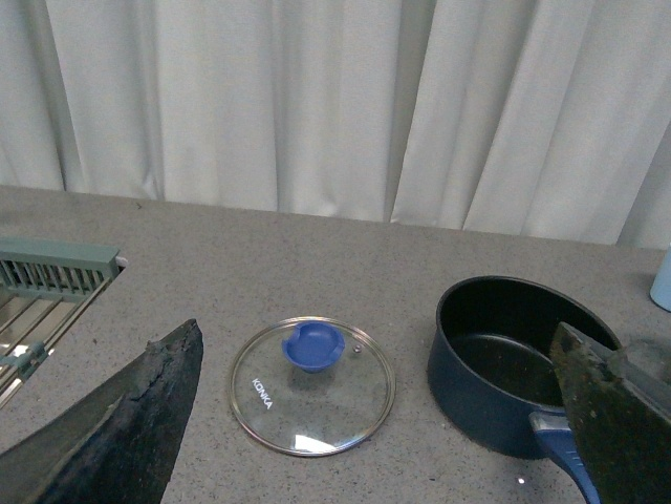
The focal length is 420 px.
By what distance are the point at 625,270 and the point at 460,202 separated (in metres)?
0.276

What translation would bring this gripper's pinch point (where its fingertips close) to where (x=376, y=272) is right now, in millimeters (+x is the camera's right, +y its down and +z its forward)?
(50, 2, 501)

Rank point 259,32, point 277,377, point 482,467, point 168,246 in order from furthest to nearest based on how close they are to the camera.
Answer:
point 168,246, point 259,32, point 277,377, point 482,467

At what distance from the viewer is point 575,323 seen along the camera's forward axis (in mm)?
426

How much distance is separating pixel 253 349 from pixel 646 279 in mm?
600

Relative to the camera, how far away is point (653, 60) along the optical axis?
21.93 inches

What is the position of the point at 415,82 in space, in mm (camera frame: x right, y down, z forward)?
(118, -256, 609)

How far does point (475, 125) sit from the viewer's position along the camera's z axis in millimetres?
630

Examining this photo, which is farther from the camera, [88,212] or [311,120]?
[88,212]

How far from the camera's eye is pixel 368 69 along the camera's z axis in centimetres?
58.8

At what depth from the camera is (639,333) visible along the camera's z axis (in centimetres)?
53.2

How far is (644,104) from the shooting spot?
584mm

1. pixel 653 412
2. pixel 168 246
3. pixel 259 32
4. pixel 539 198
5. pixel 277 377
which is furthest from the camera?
pixel 539 198

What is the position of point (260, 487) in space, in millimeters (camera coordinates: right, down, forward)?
(-60, 184, 335)

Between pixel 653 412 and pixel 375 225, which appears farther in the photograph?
pixel 375 225

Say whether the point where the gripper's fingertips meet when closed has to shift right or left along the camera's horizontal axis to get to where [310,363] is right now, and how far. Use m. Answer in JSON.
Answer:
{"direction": "left", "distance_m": 0.033}

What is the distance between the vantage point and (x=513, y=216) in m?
0.693

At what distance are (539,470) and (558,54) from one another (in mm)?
505

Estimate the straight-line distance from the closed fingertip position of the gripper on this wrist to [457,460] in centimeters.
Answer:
32.4

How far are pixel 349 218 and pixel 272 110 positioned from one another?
21.8 centimetres

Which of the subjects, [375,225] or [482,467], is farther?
[375,225]

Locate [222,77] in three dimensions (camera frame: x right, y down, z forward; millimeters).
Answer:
(-166, -268, 618)

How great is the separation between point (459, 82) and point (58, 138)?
2.214 ft

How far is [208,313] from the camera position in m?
0.509

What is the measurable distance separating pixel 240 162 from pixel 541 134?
46.6 cm

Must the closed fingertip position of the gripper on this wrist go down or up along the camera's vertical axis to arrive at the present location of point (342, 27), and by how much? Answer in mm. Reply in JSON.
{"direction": "up", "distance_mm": 334}

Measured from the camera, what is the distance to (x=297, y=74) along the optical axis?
2.017 feet
